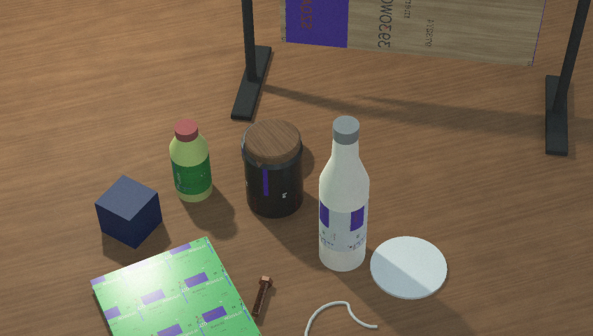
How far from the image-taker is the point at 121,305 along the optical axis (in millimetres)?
1194

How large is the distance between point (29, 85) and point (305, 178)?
0.462 meters

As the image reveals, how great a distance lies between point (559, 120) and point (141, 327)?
662 millimetres

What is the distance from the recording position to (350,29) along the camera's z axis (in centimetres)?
135.9

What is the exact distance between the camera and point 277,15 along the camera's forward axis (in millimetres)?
1600

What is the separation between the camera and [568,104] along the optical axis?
1446 mm

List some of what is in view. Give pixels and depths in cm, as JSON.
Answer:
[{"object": "bottle", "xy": [343, 200], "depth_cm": 114.3}, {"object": "coaster", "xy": [408, 267], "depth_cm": 124.0}, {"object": "jar", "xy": [273, 168], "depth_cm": 122.7}]

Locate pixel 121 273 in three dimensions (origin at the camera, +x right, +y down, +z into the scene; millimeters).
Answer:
(-220, 132, 1227)

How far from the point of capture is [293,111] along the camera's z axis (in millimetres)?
1444

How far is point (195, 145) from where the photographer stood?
4.142ft

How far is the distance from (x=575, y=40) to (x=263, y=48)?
47.5 cm

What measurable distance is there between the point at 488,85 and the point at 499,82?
0.059ft

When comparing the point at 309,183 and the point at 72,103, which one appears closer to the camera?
the point at 309,183

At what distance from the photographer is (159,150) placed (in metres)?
1.394

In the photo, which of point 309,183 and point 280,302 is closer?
point 280,302

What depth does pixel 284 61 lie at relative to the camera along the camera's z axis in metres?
1.520

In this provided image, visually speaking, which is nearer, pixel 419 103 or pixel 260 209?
pixel 260 209

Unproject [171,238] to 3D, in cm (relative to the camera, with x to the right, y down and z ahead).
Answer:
(-16.4, 9.2, 128.3)
